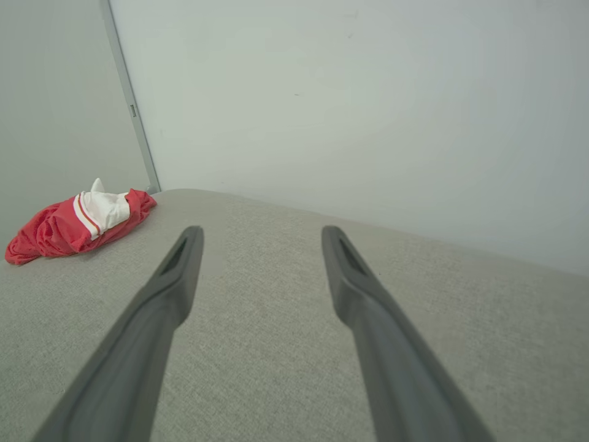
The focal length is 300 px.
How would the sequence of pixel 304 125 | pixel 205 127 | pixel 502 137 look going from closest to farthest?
1. pixel 502 137
2. pixel 304 125
3. pixel 205 127

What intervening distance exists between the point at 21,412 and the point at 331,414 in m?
0.24

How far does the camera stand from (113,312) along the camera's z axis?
0.937 ft

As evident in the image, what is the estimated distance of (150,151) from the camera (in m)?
0.99

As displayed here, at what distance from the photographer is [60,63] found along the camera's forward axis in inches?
27.91

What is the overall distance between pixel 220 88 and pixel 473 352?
705 mm

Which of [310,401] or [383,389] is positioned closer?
[383,389]

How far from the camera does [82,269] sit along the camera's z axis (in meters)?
0.36

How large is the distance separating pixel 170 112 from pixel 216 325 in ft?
2.51

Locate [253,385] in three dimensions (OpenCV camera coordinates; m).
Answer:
(-0.030, 0.120, 0.216)

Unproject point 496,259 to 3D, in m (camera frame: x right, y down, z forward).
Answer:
(0.225, 0.044, 0.358)

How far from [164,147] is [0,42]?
1.522 feet

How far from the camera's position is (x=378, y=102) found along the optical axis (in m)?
0.54

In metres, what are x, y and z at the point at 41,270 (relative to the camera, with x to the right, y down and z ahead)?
(-0.346, 0.068, 0.368)

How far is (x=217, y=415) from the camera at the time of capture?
19.9cm

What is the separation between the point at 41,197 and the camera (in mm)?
738

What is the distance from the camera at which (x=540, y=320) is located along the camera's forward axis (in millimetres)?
265

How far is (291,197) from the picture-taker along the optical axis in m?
0.73

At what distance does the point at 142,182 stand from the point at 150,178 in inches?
1.27

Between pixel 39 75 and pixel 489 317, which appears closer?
pixel 489 317

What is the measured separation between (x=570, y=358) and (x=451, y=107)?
1.236 feet

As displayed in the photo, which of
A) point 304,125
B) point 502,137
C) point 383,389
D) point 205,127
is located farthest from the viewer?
point 205,127

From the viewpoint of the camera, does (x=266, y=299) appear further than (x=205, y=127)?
No
